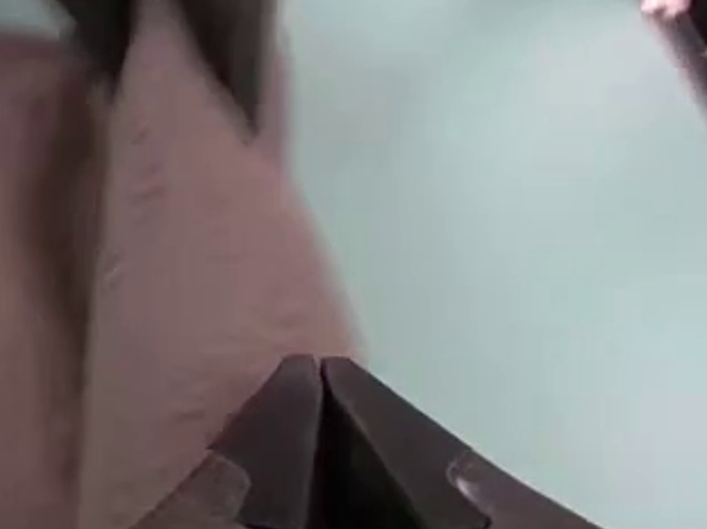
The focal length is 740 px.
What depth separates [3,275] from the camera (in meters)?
0.170

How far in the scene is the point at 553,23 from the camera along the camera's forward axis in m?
0.330

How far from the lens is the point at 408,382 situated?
19.2 centimetres

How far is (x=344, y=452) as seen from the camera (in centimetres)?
8.5

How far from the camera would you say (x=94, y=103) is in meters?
0.209

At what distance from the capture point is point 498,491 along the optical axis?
68mm

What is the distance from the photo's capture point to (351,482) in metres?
0.083

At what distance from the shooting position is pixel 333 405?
89mm
